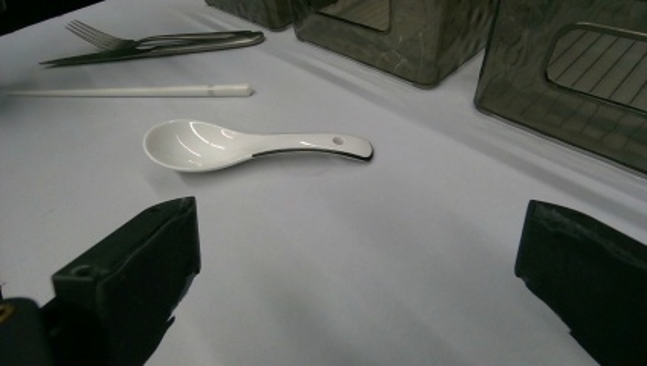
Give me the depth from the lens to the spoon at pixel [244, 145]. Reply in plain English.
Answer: The distance from the camera to the spoon at pixel [244, 145] is 203 millimetres.
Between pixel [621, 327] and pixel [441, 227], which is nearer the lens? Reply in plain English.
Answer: In the depth comparison of pixel [441, 227] and pixel [621, 327], the closer one is pixel [621, 327].
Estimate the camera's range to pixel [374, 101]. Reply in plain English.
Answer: Looking through the camera, pixel [374, 101] is about 224 millimetres away.
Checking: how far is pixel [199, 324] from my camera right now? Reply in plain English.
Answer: The camera's distance to pixel [199, 324] comes out to 142 millimetres.
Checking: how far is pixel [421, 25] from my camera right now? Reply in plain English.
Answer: From where the picture was taken, pixel [421, 25] is about 202 millimetres away.
